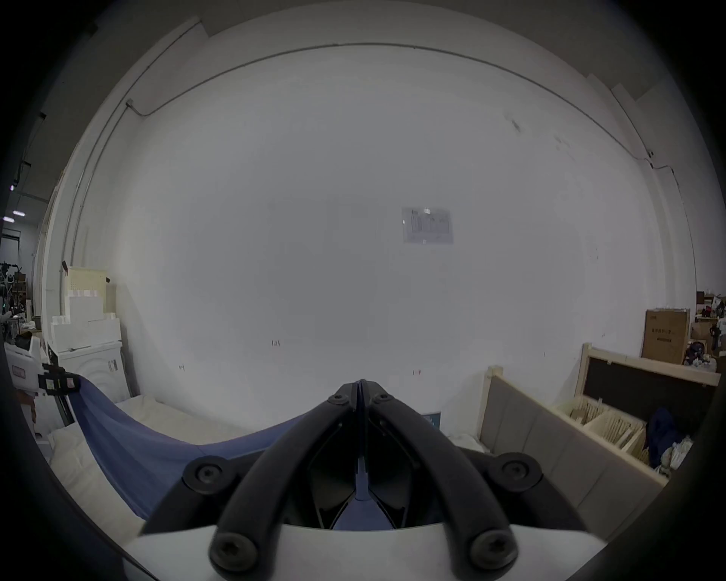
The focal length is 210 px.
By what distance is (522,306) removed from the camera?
86.3cm

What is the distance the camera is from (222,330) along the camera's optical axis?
885 mm

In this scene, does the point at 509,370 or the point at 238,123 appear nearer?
the point at 509,370

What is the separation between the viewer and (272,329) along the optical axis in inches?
34.73

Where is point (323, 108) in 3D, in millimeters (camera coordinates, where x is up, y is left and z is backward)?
(1041, 226, -922)

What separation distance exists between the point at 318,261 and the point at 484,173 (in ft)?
3.079

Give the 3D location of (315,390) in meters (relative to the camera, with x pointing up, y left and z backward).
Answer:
(-0.440, 0.213, -0.868)

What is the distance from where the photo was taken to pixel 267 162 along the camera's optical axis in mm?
913

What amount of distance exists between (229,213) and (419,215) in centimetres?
92.2

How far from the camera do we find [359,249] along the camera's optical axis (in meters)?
0.888

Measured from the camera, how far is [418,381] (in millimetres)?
864

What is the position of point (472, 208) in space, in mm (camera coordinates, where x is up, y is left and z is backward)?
(388, -515, -882)

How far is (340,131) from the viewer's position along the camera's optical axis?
911 millimetres

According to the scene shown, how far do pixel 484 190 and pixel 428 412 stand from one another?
1.096m

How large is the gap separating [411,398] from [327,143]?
1.280 metres

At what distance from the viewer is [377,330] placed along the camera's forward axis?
87.5 cm

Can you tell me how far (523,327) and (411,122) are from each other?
1203 mm

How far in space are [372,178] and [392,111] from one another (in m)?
0.495

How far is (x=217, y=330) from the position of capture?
2.905 feet
